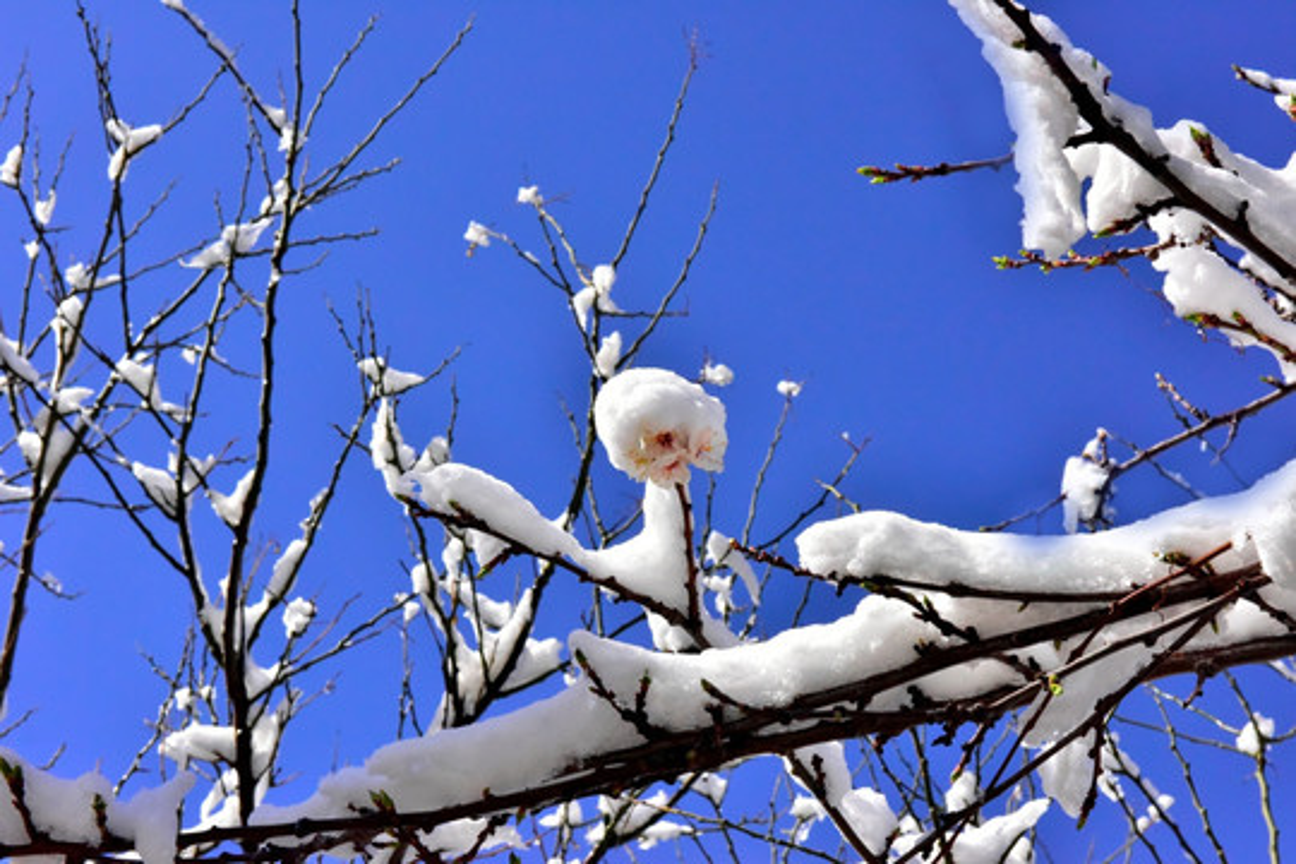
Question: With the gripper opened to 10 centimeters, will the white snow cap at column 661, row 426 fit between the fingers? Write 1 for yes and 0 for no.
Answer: 1

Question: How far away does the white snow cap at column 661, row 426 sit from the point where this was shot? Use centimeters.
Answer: The white snow cap at column 661, row 426 sits about 49.3 centimeters away.

